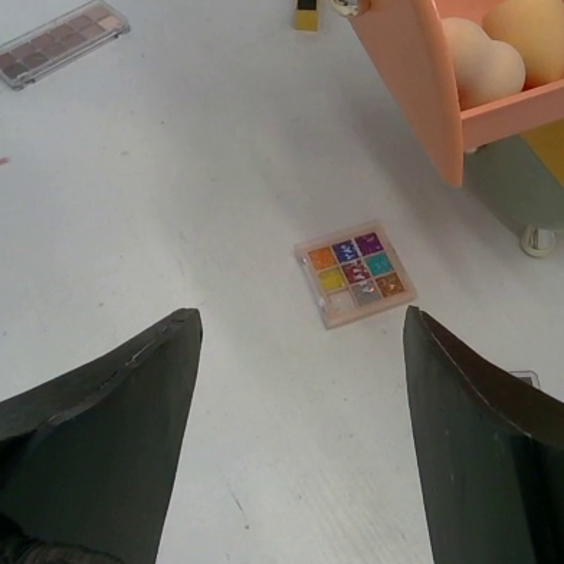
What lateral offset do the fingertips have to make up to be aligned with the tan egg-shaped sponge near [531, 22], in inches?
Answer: Right 4.0 inches
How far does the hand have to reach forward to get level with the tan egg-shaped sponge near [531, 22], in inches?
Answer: 6.9 inches
